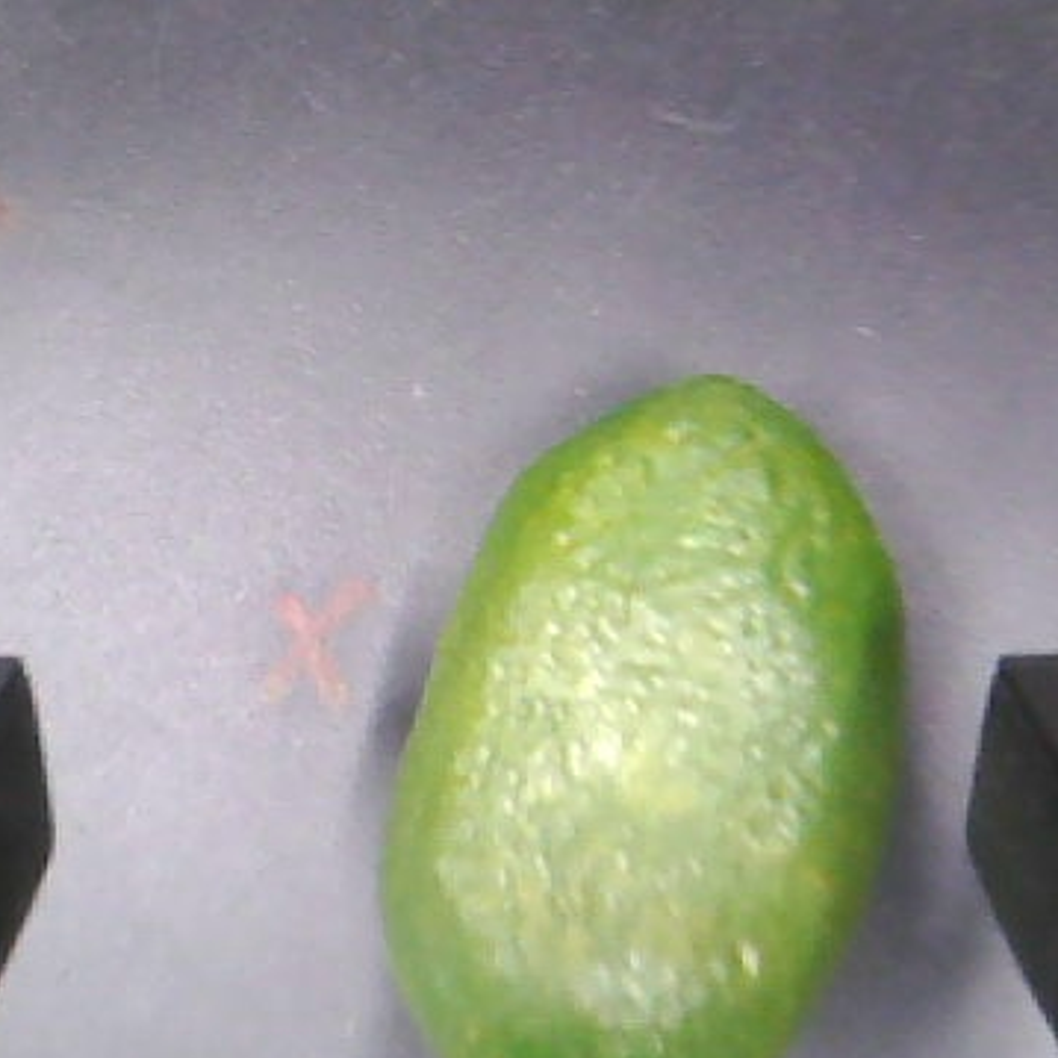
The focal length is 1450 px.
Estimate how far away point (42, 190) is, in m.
0.230
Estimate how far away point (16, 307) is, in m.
0.226
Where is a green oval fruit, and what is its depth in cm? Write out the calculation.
Position in the image: (655, 744)
Endpoints: (426, 692), (882, 834)
Size in pixels = √((882 - 426)² + (834 - 692)²) = 478 px
Physical size ≈ 5.4 cm
Depth = focal length · physical size / size in pixels = 1450 · 5.4 / 478 = 16.4 cm
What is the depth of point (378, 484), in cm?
21.4
